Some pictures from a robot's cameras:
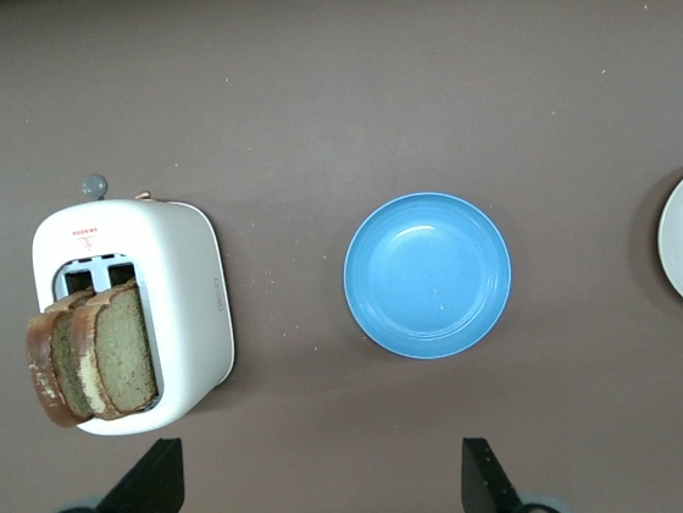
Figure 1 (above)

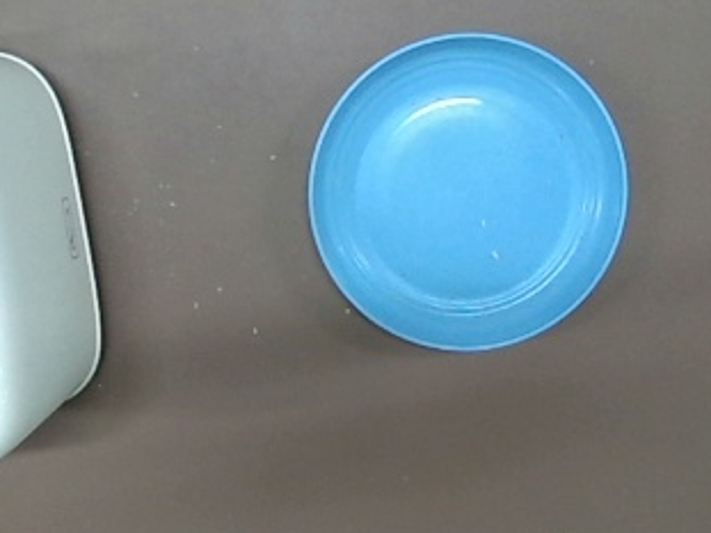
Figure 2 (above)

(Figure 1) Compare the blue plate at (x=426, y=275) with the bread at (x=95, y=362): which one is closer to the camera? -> The bread.
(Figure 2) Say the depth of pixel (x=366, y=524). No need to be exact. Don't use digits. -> Sixty-two centimetres.
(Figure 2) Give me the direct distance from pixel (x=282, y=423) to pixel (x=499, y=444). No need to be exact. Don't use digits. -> Fifteen centimetres.
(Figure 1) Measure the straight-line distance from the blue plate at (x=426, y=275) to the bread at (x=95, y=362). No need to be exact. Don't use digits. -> Thirty-seven centimetres.
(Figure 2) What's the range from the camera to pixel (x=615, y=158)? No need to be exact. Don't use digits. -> Fifty-six centimetres.
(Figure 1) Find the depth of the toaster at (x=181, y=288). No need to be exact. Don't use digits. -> Forty-six centimetres.
